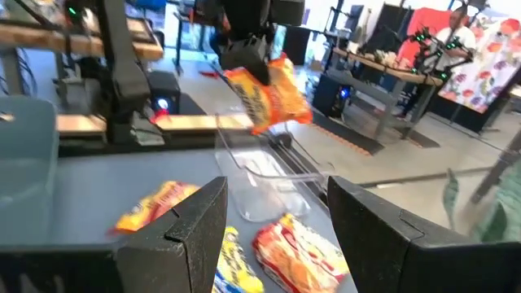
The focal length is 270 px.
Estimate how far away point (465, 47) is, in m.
3.48
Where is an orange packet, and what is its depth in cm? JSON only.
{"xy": [159, 202], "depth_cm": 37.2}
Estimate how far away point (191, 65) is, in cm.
434.3
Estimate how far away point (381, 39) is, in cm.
365.0
